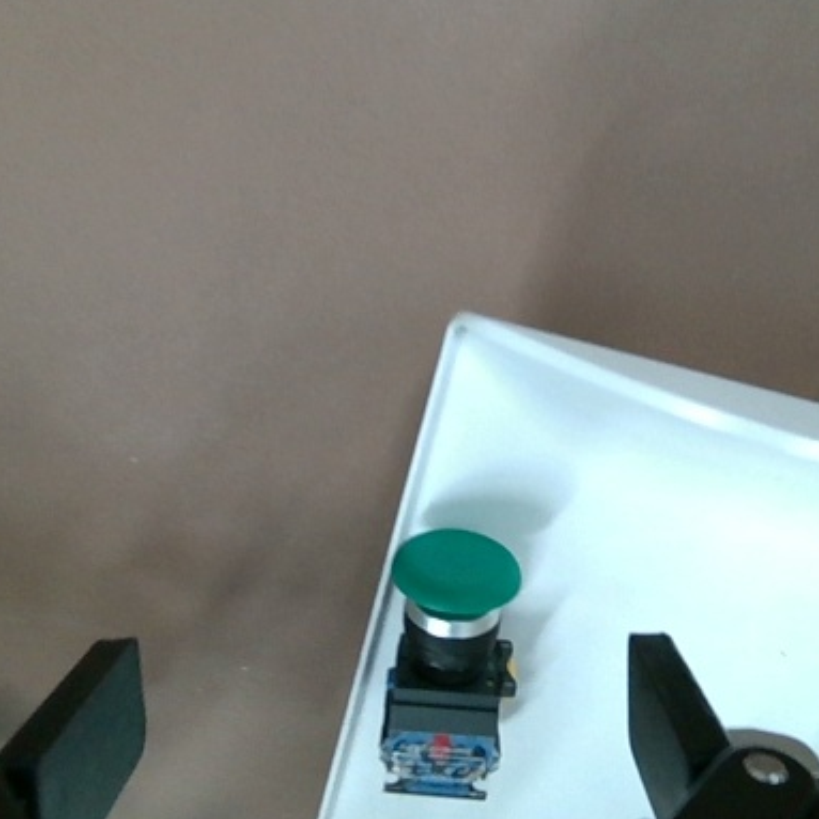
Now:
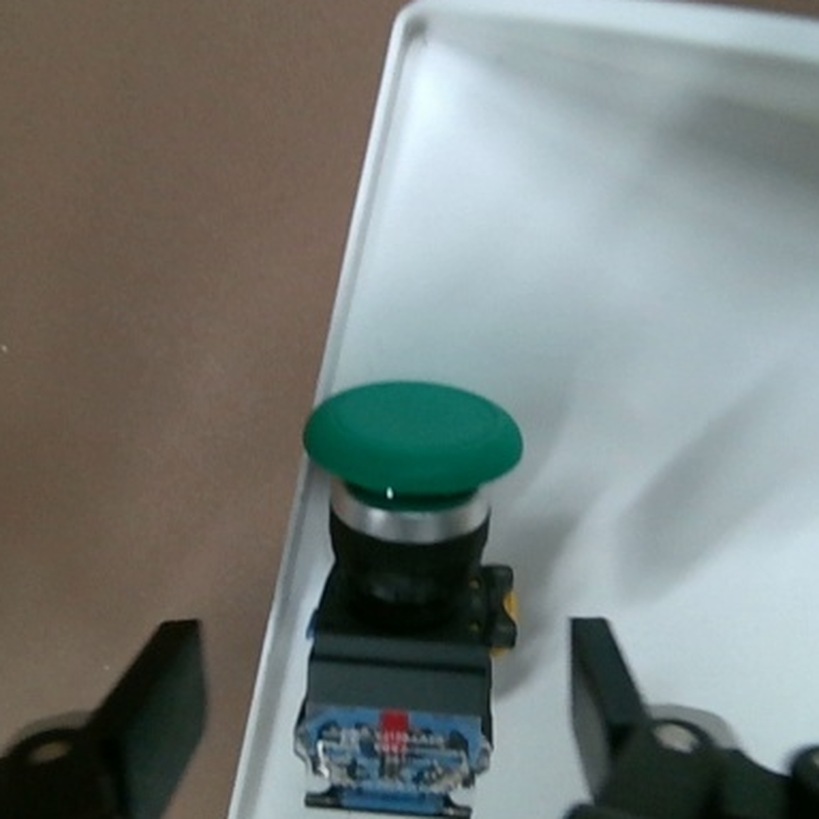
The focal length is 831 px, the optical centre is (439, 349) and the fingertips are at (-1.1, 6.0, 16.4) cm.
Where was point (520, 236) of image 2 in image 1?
[521, 438]
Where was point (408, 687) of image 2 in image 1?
[450, 719]
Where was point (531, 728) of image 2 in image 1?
[523, 741]
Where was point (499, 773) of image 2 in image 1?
[502, 770]
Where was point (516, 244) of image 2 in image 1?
[519, 443]
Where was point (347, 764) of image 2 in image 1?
[411, 766]
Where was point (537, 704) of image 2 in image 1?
[525, 725]
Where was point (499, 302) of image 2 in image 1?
[507, 478]
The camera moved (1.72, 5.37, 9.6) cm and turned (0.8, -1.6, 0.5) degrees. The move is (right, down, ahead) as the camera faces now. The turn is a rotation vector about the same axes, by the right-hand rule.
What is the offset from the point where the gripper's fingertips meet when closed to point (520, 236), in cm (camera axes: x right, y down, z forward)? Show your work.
Match in image 1: (521, 438)
Lens distortion: small
Without the rotation = (521, 438) rotated by (-0.8, 1.6, -0.5) degrees = (545, 449)
Parallax in y = 449 - 236 = 213 px
Pixels from centre = 449 - 349 = 100 px
Depth = (focal length * move down - pixels from centre * move ahead) / parallax = (831 * 5.37 - 100 * 9.6) / 213 = (4462.47 - 960) / 213 = 3502.47 / 213 = 16.4 cm
Right of the camera = (x - centre x) * depth / focal length = (520 - 439) * 16.4 / 831 = 1.6 cm
Down from the camera = (y - centre y) * depth / focal length = (236 - 349) * 16.4 / 831 = -2.2 cm
Offset = (right, down, depth) - fingertips = (1.6, -2.2, 16.4) - (-1.1, 6.0, 16.4) = (2.7, -8.2, 0.0) cm
Would closing now pinch that exact spot? no
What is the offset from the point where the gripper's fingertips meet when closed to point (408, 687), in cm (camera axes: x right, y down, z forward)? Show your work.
Match in image 1: (450, 719)
Lens distortion: small
Without the rotation = (450, 719) rotated by (-0.8, 1.6, -0.5) degrees = (477, 733)
Parallax in x = 477 - 408 = 69 px
Pixels from centre = 477 - 439 = 38 px
Depth = (focal length * move right - pixels from centre * move ahead) / parallax = (831 * 1.72 - 38 * 9.6) / 69 = (1429.32 - 364.8) / 69 = 1064.52 / 69 = 15.4 cm
Right of the camera = (x - centre x) * depth / focal length = (408 - 439) * 15.4 / 831 = -0.6 cm
Down from the camera = (y - centre y) * depth / focal length = (687 - 349) * 15.4 / 831 = 6.3 cm
Offset = (right, down, depth) - fingertips = (-0.6, 6.3, 15.4) - (-1.1, 6.0, 16.4) = (0.5, 0.3, -1.0) cm
Would closing now pinch that exact spot? yes
